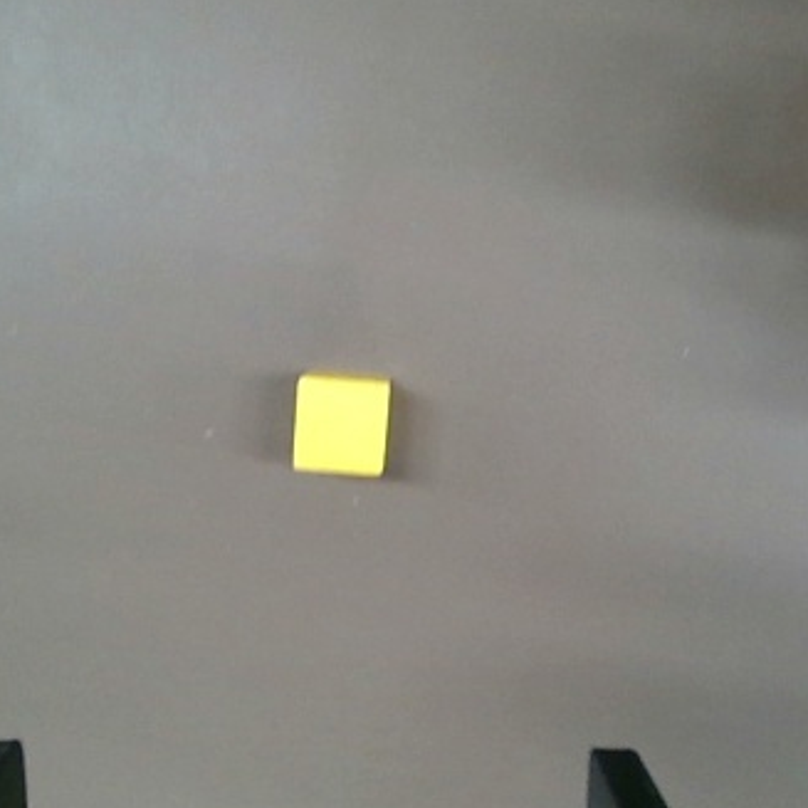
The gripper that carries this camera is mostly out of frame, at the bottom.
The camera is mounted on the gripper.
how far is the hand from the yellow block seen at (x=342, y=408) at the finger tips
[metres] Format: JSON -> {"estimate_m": 0.361}
